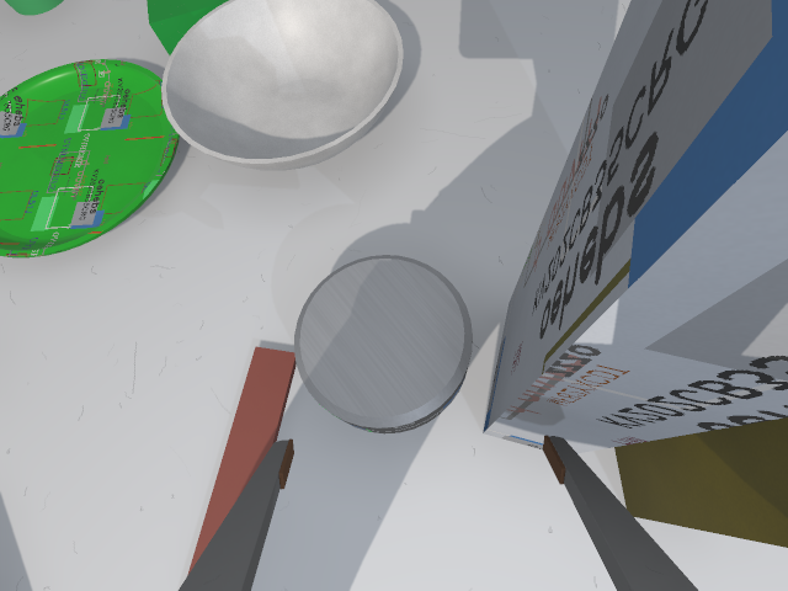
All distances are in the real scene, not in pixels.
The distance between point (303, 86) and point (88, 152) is 156 mm.
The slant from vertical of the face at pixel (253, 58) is 46 deg.
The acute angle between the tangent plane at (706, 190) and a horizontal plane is 90 deg.
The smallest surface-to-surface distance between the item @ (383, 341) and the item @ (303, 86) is 64 mm.
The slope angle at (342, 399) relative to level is 0 deg.
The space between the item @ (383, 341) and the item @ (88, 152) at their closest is 139 mm.
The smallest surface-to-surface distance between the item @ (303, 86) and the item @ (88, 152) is 19 mm.
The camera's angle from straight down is 23 deg.
